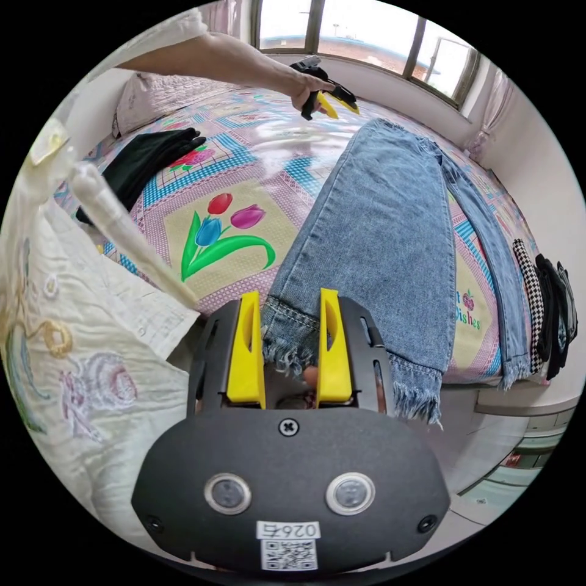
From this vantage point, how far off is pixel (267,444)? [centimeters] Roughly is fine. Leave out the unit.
4
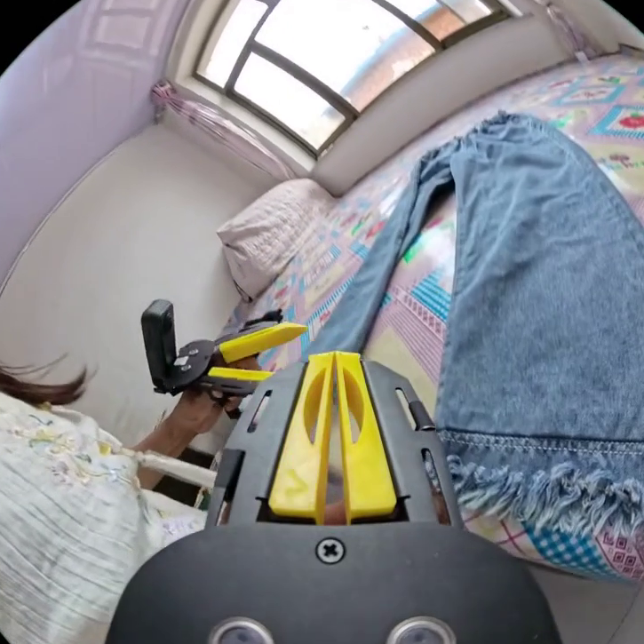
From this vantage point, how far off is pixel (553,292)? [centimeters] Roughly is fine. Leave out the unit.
18
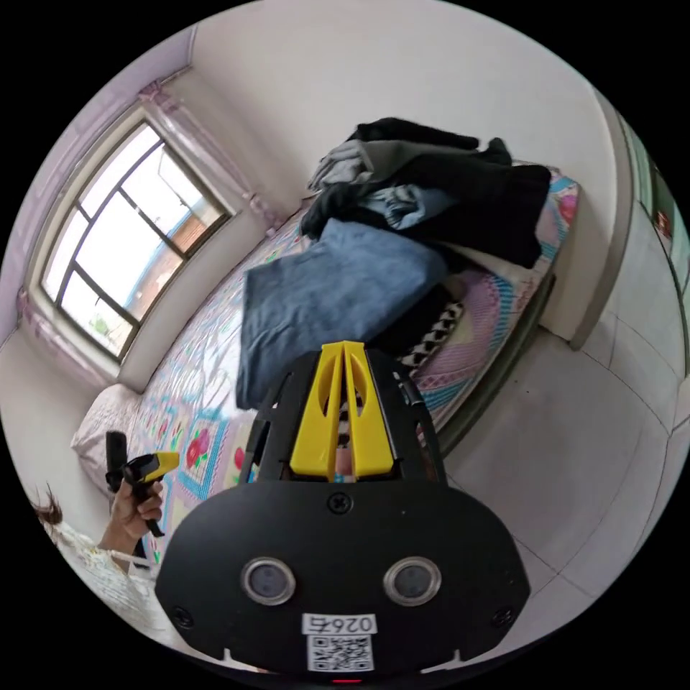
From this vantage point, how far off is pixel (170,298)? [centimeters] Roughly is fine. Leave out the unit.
147
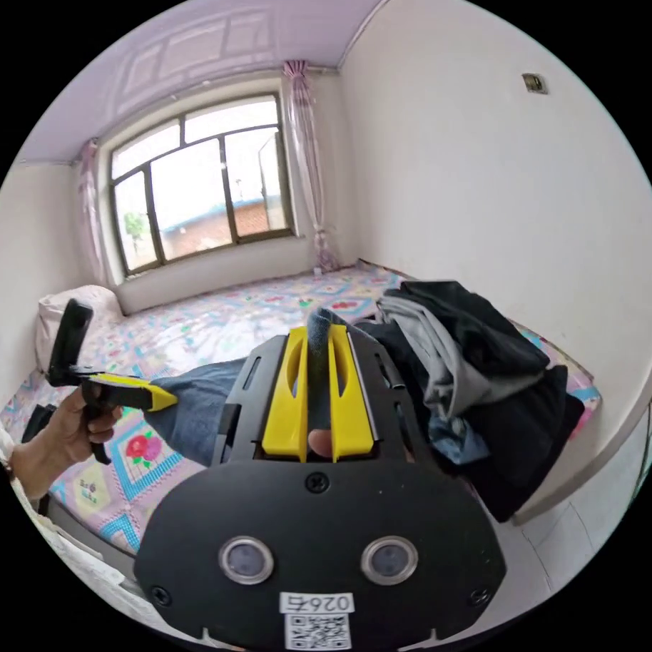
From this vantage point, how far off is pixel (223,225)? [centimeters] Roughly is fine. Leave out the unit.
185
